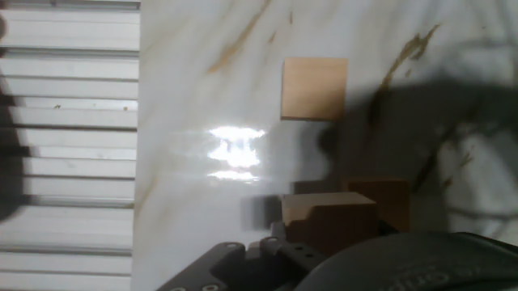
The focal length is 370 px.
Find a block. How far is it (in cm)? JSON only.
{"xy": [313, 75], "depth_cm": 29.0}
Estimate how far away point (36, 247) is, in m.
0.341
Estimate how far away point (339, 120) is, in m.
0.338
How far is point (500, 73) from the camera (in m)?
0.336
